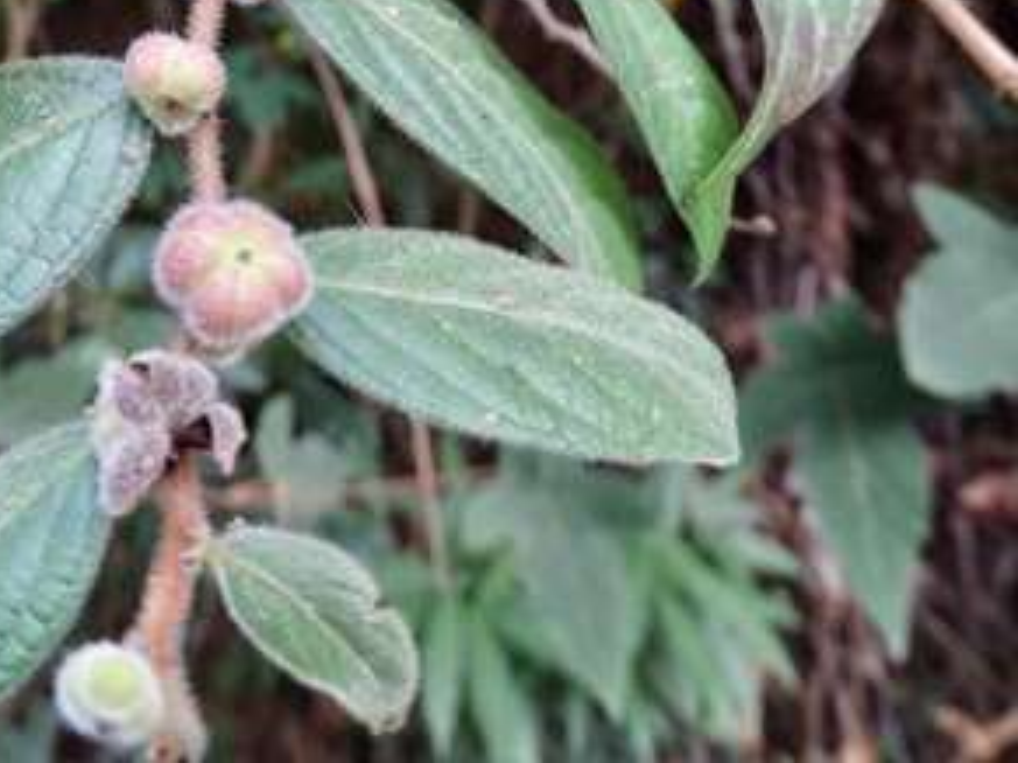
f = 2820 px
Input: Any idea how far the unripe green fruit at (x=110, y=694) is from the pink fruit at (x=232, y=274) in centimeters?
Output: The distance is about 2.9 cm.
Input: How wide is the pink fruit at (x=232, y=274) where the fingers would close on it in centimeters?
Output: My estimate is 1.0 cm.
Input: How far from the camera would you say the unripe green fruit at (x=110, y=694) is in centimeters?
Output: 18.7 cm.
